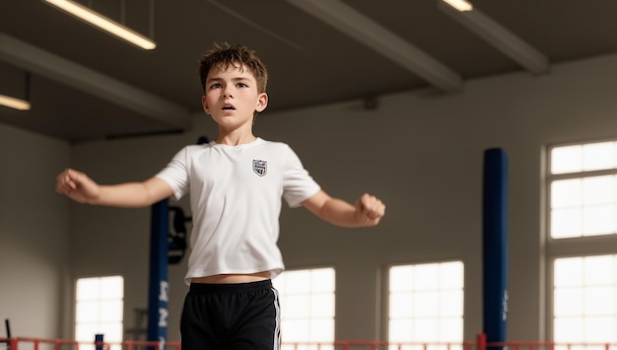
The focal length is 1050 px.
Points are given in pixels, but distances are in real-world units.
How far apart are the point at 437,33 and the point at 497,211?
553 centimetres

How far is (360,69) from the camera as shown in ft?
48.9

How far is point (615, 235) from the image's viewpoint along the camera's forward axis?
13.6 metres

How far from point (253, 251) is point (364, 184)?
1256cm

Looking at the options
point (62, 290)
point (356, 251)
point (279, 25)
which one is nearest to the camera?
point (279, 25)

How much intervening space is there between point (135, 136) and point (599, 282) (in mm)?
8579

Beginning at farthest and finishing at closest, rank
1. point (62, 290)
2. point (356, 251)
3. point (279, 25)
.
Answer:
point (62, 290) → point (356, 251) → point (279, 25)

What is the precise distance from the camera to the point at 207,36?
537 inches

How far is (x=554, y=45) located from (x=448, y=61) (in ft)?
4.96

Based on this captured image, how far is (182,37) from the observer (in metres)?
13.7

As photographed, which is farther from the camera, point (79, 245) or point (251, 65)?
point (79, 245)

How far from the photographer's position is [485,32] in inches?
501

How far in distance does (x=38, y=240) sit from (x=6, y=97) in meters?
4.86

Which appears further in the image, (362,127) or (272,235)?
(362,127)

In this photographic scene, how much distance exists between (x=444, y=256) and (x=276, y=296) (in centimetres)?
1174

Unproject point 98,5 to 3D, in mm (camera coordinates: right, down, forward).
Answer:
(-2516, -2027, 12523)

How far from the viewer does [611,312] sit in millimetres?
13625

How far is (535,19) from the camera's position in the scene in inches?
506

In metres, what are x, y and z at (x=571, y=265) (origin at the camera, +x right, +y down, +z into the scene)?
(3.51, 1.21, 14.00)

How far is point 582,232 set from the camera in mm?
13977

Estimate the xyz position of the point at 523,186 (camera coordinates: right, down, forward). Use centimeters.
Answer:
(294, 16, 1432)

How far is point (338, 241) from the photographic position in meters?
15.8

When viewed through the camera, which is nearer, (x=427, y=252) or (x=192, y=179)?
(x=192, y=179)
